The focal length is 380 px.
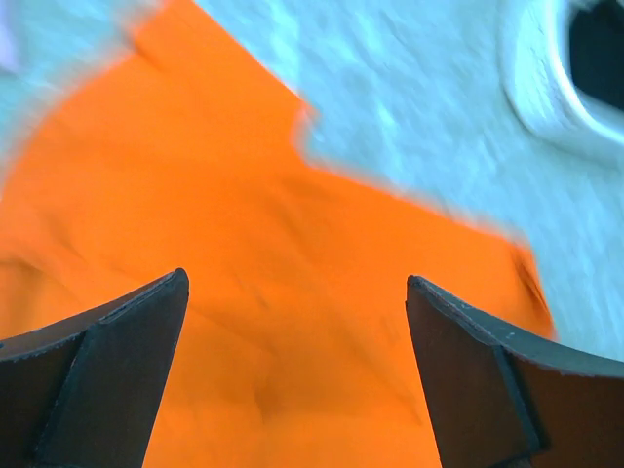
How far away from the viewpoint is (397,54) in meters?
0.422

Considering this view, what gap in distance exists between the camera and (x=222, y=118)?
341 mm

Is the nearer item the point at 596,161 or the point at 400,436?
the point at 400,436

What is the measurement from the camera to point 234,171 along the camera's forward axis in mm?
341

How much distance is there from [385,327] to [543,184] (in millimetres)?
298

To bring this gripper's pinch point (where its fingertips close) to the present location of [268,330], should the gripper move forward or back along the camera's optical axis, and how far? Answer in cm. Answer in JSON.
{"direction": "forward", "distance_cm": 19.2}

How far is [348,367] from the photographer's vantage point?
0.368 metres

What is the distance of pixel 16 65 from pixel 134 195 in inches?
5.02

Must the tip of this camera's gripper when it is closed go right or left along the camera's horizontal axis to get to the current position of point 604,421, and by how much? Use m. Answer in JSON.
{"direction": "right", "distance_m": 0.047}

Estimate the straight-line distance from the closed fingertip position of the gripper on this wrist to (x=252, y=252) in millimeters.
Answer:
197

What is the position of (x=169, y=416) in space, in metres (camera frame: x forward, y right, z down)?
(0.305, -0.114, 0.145)

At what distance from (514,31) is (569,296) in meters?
0.348

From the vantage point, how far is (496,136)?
0.469 m

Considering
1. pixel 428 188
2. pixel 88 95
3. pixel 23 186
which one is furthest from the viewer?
pixel 428 188

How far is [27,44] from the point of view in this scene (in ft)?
0.956

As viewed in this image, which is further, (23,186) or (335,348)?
(335,348)

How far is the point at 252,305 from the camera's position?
337mm

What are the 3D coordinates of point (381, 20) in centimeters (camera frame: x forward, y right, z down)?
(41.8, 7.9, -23.8)

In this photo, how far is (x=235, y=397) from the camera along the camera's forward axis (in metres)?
0.325

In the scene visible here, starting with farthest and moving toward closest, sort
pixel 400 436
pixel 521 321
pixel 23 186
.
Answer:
pixel 521 321, pixel 400 436, pixel 23 186

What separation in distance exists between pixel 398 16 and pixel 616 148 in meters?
0.323

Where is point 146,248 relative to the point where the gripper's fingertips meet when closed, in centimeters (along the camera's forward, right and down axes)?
(15.9, -12.7, -0.8)

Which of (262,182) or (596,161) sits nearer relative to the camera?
(262,182)

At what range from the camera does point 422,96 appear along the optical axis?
1.412 feet

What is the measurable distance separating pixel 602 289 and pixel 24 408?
2.114 ft

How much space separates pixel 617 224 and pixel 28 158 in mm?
709

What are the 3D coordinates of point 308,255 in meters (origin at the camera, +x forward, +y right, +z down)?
(0.362, -0.002, 0.018)
